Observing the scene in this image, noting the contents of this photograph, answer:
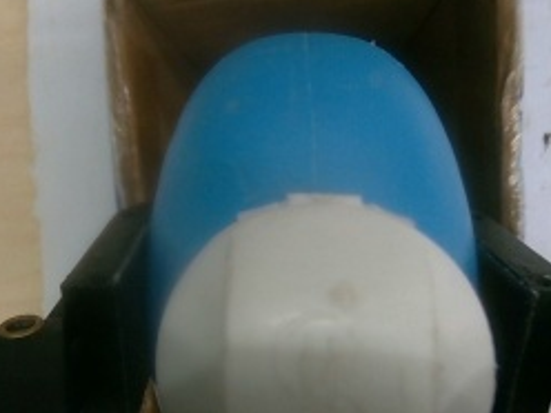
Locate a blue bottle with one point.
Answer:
(309, 143)

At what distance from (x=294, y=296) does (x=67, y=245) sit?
0.28 meters

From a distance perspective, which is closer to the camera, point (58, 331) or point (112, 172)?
point (58, 331)

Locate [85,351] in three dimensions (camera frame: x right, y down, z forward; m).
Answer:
(-0.030, 0.023, 0.074)

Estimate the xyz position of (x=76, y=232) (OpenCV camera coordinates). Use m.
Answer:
(-0.129, 0.017, 0.305)

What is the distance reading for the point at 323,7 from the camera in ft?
0.49

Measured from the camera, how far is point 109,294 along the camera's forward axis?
2.85 inches

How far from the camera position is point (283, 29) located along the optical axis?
161 mm

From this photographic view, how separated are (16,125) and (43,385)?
0.31 meters

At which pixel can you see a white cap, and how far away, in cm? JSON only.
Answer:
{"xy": [323, 363], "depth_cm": 5.8}

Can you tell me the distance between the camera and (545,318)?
0.251 ft

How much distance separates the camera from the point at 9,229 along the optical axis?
1.057ft

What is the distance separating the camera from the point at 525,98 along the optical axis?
0.898ft

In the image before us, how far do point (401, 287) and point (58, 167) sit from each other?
0.959 feet

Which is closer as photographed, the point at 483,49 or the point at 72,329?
the point at 72,329

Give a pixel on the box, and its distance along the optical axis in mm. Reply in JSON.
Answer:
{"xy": [143, 54], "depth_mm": 141}

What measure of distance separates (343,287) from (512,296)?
0.04m

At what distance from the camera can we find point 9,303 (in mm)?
324

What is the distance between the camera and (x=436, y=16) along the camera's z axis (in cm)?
15.4

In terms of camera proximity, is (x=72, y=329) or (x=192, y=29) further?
(x=192, y=29)
